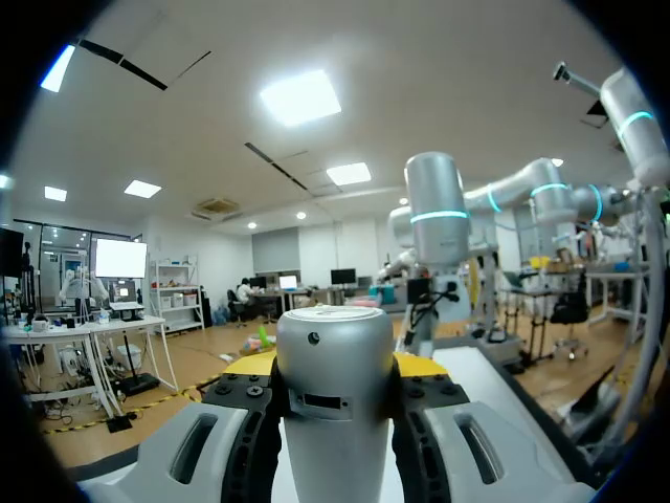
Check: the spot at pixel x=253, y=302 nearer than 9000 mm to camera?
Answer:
yes
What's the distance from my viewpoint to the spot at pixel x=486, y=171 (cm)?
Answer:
310.0 cm
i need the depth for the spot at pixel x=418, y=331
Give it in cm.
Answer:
31.8 cm
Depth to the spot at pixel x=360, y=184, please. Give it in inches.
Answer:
153.1 in
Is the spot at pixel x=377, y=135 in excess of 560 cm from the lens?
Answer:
no
